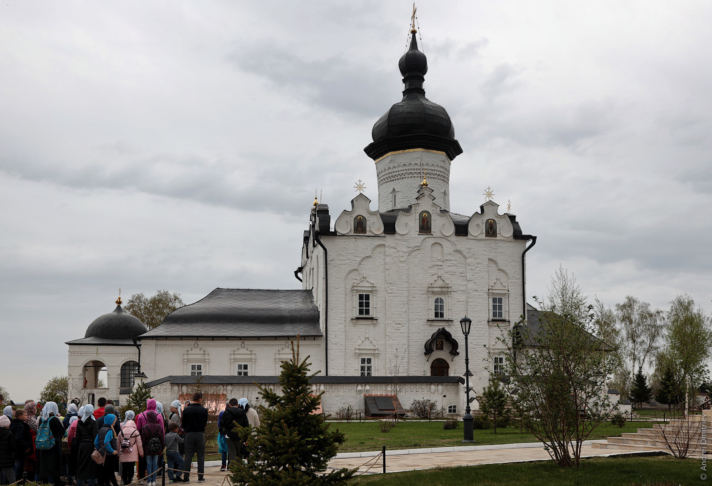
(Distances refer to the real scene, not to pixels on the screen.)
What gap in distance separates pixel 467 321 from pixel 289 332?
1421 centimetres

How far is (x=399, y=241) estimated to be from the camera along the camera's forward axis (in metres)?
34.3

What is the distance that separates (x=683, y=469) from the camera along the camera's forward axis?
40.3ft

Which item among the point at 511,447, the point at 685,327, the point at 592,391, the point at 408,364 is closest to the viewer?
the point at 592,391

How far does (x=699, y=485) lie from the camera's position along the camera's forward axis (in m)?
10.5

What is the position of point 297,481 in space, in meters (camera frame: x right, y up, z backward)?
(-0.78, -3.21, -8.97)

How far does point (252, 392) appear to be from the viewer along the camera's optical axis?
2677cm

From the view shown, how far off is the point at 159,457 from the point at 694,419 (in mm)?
11740

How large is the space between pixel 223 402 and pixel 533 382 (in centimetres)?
1502

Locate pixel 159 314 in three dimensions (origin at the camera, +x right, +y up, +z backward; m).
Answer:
(-15.85, -5.75, -53.80)

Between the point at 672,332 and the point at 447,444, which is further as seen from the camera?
the point at 672,332

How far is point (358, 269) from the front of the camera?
33.6 metres

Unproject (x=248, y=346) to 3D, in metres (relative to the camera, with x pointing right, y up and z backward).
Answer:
(-5.22, -5.03, -32.56)

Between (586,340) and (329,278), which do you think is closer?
(586,340)

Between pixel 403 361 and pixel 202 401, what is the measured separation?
12122 mm

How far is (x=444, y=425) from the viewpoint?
23156 millimetres

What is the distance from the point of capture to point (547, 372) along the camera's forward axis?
13377 millimetres

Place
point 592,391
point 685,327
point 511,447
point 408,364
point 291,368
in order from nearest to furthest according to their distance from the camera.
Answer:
1. point 291,368
2. point 592,391
3. point 511,447
4. point 408,364
5. point 685,327

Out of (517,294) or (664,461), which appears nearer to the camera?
(664,461)

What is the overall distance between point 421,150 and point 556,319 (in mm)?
25836

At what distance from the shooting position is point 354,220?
34094 millimetres

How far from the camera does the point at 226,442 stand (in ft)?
43.3

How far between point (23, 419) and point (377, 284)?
22.8m
